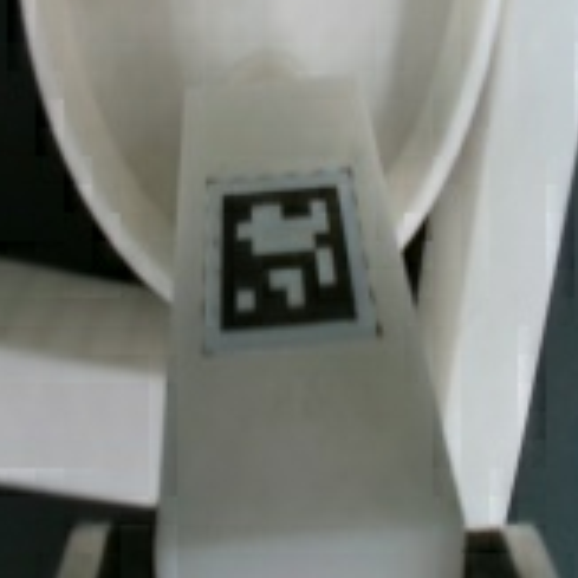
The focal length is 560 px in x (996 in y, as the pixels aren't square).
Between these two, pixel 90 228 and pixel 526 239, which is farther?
pixel 90 228

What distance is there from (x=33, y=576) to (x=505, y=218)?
0.153m

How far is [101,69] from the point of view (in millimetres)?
136

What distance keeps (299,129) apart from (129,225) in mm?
52

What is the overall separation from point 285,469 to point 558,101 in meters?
0.089

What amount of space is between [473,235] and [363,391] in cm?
6.7

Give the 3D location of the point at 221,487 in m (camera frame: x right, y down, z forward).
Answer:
(-0.008, 0.014, 0.068)

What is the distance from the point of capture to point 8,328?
0.442 ft

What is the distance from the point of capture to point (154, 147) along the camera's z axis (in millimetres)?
143

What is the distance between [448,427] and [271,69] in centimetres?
6.7

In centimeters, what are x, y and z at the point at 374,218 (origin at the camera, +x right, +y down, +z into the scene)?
(1.4, -0.7, 9.2)

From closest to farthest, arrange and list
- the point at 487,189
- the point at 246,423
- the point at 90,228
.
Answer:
the point at 246,423
the point at 487,189
the point at 90,228

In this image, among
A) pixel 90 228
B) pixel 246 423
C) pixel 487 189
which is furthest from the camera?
pixel 90 228

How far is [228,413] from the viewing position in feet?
0.241

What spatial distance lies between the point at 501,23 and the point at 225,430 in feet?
0.278

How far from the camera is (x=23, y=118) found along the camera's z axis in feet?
0.489

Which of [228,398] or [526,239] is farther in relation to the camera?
[526,239]

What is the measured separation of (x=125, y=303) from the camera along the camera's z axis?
14.6cm

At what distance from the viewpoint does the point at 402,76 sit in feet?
0.461

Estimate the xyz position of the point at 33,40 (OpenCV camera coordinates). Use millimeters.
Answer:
(-55, -30, 119)

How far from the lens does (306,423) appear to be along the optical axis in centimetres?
7.3

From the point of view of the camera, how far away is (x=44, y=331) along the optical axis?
0.449 feet

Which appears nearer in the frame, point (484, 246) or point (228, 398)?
point (228, 398)
